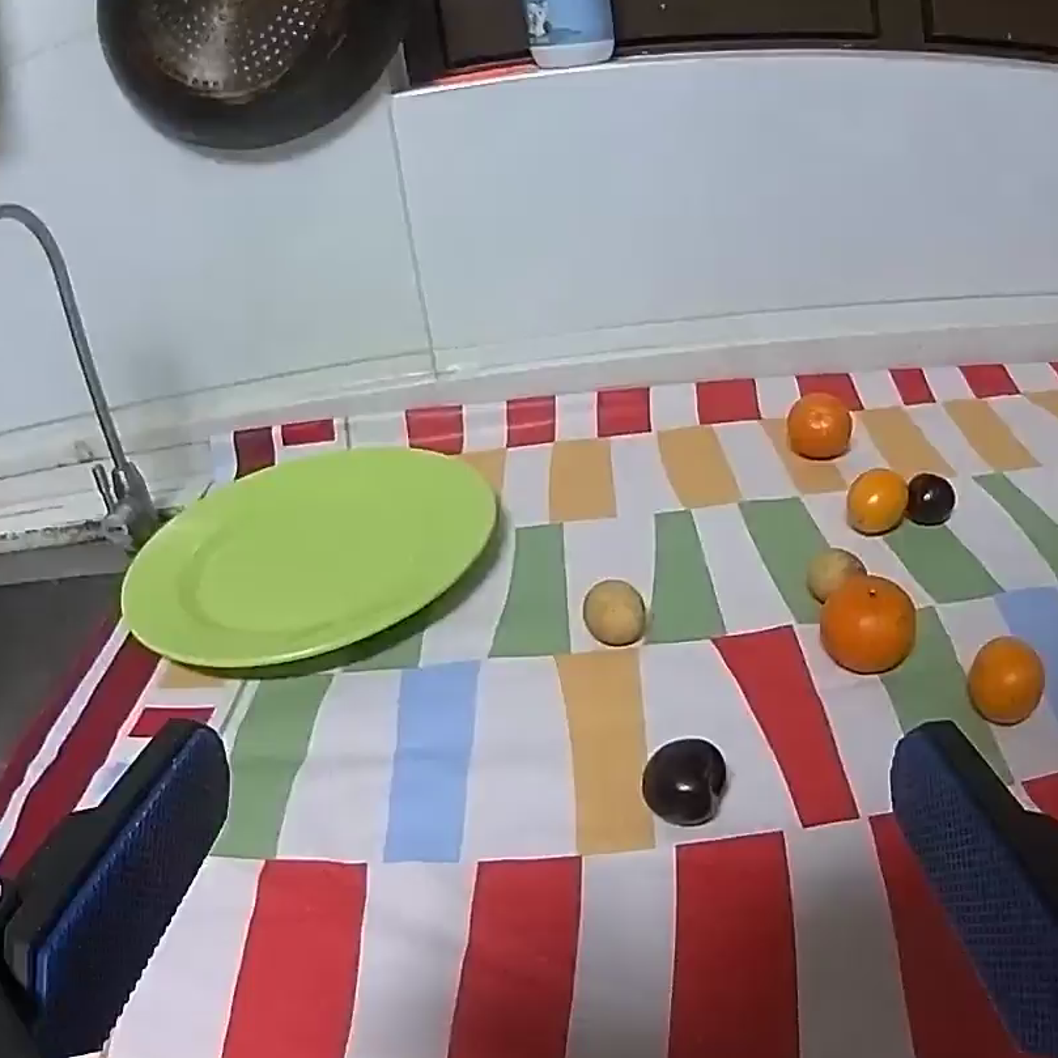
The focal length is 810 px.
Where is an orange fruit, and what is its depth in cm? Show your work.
Position in the image: (870, 621)
Edges: (858, 673), (877, 576)
Size in pixels = √((877 − 858)² + (673 − 576)²) = 99 px
Physical size ≈ 4.0 cm
Depth = focal length × physical size / size in pixels = 810 × 4.0 / 99 = 32.7 cm
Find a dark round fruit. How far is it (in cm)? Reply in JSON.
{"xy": [688, 774], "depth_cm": 25.3}
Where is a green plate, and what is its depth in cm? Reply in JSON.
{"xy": [296, 561], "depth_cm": 44.0}
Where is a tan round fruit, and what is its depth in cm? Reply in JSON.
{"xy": [616, 615], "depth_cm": 34.4}
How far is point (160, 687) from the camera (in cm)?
35.7
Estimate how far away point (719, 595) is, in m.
0.373
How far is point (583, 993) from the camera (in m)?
0.207
